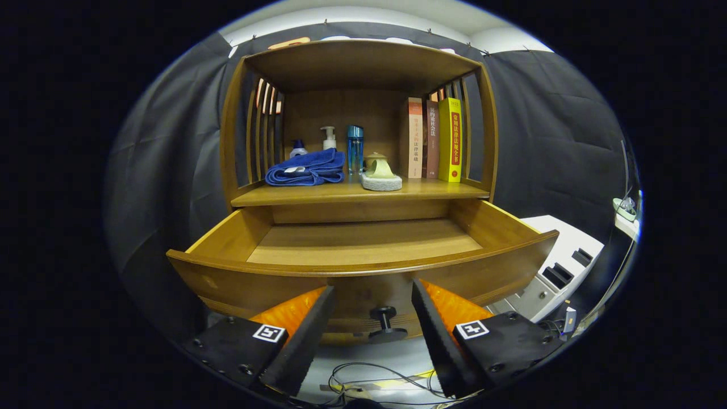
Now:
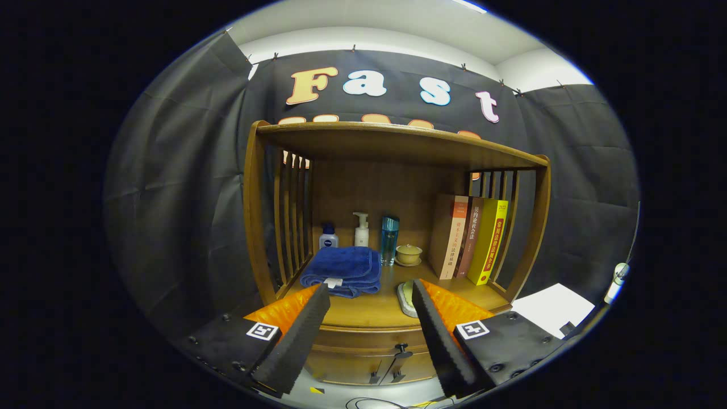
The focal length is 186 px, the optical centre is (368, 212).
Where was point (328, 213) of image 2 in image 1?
[298, 131]
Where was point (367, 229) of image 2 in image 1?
[334, 140]
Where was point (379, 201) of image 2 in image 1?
[345, 118]
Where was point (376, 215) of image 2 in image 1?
[343, 129]
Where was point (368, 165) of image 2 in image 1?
[333, 91]
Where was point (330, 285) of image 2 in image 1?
[293, 169]
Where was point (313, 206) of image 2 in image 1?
[285, 129]
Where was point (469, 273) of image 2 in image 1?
[440, 173]
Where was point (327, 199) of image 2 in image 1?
[297, 122]
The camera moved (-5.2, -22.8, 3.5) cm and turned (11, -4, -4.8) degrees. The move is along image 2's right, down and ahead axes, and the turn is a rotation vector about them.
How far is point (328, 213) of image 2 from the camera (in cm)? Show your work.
In image 1: (298, 131)
Lens distortion: too large to triangulate
Depth ≈ 61.3 cm
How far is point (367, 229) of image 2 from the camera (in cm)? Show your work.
In image 1: (334, 140)
Lens distortion: too large to triangulate
Depth ≈ 59.9 cm
